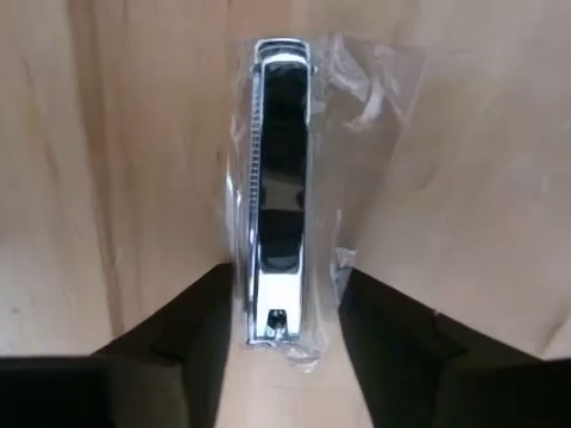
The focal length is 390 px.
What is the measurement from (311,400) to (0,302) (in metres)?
0.11

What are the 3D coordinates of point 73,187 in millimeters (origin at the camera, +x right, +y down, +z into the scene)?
(-55, -7, 95)

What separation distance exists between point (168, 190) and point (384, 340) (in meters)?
0.06

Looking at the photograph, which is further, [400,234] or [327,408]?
[327,408]

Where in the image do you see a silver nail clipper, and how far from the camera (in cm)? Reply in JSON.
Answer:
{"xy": [276, 214], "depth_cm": 9.0}

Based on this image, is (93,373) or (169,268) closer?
(93,373)

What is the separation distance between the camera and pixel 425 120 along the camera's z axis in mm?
91

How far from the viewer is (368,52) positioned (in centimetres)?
8.0

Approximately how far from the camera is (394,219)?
0.338ft

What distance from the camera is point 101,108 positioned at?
86 millimetres

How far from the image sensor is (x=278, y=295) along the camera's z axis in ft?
0.32

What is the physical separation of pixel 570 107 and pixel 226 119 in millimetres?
77

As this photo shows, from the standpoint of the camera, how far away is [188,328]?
0.221ft

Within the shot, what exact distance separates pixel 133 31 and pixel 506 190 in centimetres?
9.5

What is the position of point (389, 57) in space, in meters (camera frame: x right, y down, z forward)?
(0.022, -0.033, 0.083)

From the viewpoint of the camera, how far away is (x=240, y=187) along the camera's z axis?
0.304ft

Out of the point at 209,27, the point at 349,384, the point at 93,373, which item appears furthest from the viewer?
the point at 349,384

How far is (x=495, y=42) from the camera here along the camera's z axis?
84mm
